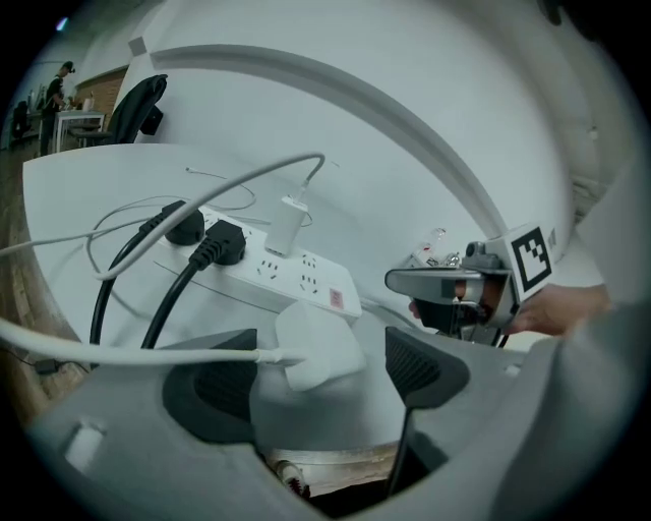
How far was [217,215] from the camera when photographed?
167 millimetres

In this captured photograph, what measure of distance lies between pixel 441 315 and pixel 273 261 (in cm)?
21.7

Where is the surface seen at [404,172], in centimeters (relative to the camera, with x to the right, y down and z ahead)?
(54.2, -58.3, 89.8)

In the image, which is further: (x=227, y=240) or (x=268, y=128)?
(x=268, y=128)

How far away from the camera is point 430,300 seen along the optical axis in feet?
0.47

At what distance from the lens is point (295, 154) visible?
89.7 centimetres

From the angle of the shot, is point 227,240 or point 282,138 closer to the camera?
point 227,240

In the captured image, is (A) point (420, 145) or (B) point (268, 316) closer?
(B) point (268, 316)

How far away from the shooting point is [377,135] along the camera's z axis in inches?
31.87

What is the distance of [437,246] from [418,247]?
0.16m

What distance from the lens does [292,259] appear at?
17.7 cm

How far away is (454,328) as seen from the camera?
5.94 inches

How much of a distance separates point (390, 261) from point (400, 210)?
41.5cm

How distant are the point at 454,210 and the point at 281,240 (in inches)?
54.38

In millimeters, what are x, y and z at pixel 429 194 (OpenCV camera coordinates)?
(763, -459, 944)

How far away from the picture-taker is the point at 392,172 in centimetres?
90.8

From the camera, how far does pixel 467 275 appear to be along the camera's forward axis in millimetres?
123
